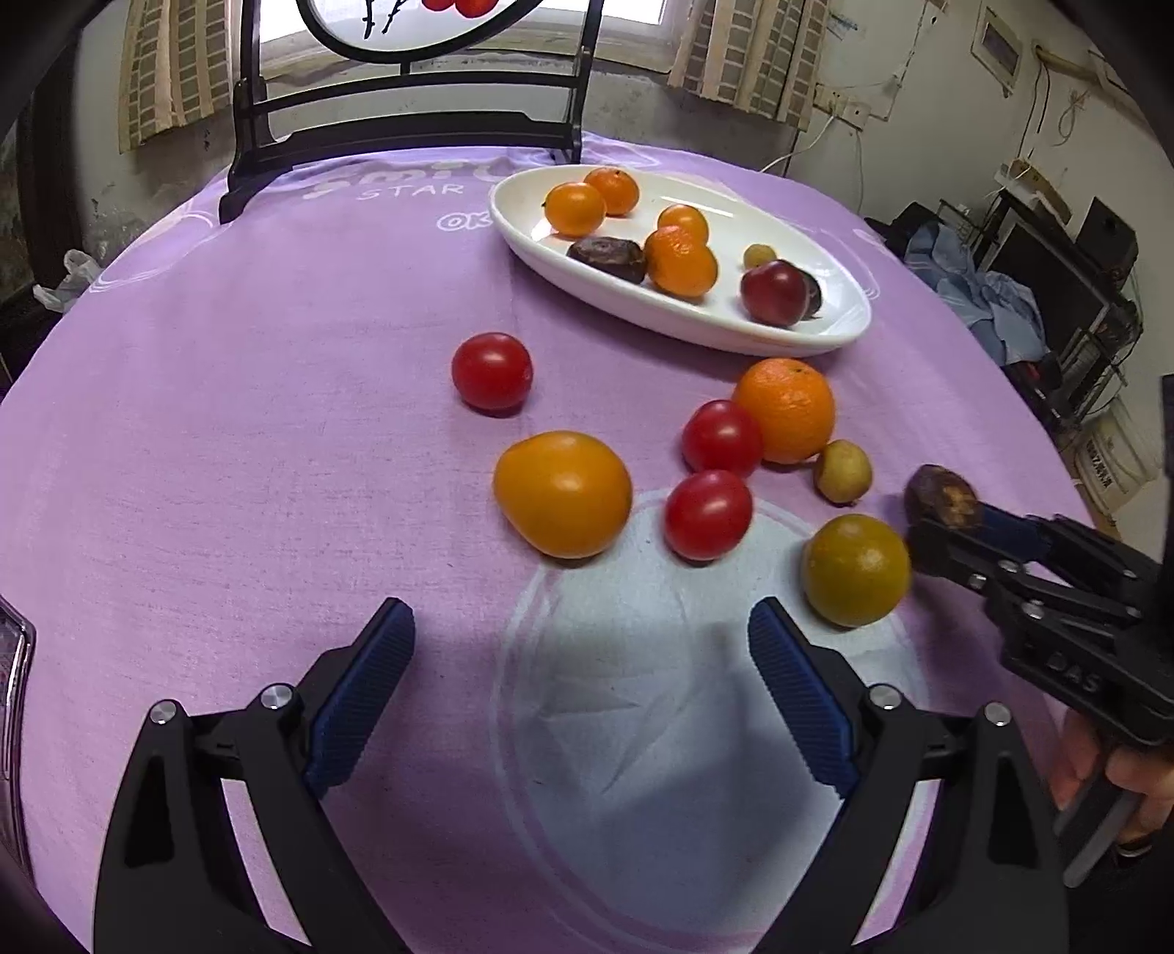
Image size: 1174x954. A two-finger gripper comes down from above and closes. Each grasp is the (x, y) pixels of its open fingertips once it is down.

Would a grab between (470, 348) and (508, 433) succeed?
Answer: Yes

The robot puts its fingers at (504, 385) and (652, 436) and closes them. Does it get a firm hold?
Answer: No

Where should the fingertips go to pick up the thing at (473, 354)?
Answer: [[423, 367], [566, 401]]

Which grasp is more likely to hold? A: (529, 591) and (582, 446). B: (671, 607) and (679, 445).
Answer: A

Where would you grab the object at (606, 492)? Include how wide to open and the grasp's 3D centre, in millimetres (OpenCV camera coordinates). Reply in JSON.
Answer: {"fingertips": [[503, 619], [595, 426]], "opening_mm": 78, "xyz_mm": [-8, 8, 140]}

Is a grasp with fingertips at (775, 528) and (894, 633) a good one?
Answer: Yes

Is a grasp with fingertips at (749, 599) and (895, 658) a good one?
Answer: No

